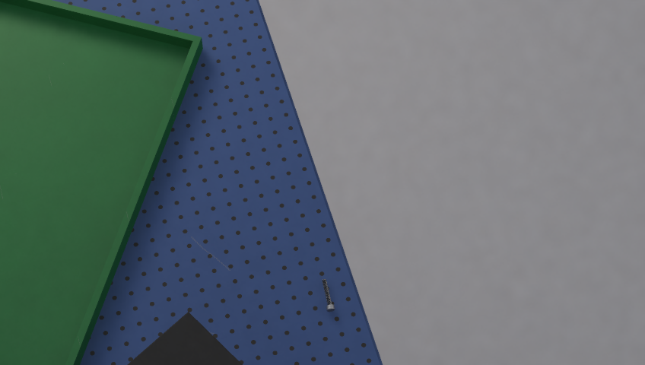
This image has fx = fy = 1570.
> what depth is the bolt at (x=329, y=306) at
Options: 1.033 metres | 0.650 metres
1.033 metres
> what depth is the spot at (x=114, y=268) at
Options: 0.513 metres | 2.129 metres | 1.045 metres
1.045 metres
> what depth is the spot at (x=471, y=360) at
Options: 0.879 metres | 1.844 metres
1.844 metres
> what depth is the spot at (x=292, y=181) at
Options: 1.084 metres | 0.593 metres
1.084 metres
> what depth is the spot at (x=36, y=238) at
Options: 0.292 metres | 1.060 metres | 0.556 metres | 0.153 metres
1.060 metres
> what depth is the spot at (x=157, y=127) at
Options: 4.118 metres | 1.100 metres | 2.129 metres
1.100 metres
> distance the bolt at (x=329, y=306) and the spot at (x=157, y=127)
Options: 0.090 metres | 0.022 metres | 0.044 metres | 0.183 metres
0.183 metres
